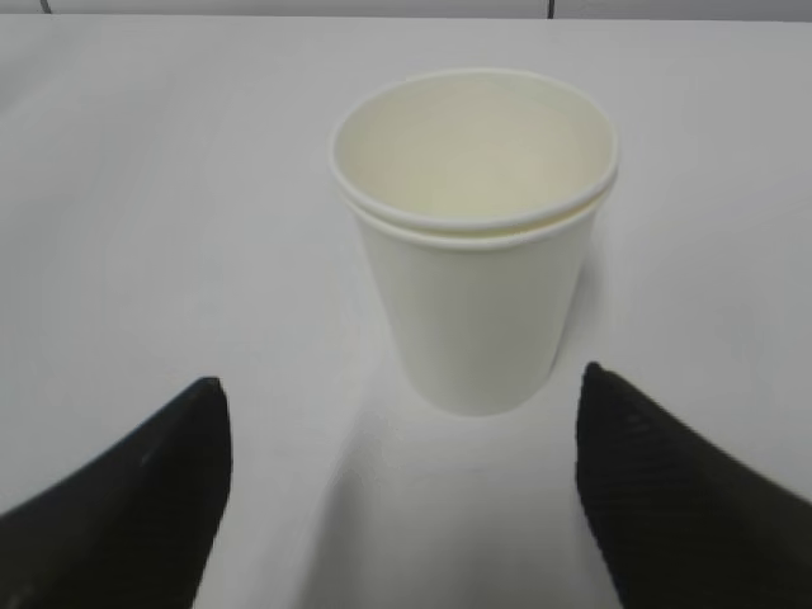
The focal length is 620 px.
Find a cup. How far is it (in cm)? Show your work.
Position in the image: (475, 174)
Edge pixels: (444, 73), (552, 364)
Span in pixels = sqrt((552 - 444)**2 + (364 - 73)**2) = 310 px
Physical span ~ 9.8 cm
Depth = focal length * physical span / span in pixels = 620 * 9.8 / 310 = 19.6 cm
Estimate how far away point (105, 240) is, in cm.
29.2
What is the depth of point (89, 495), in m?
0.077
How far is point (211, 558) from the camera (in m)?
0.180
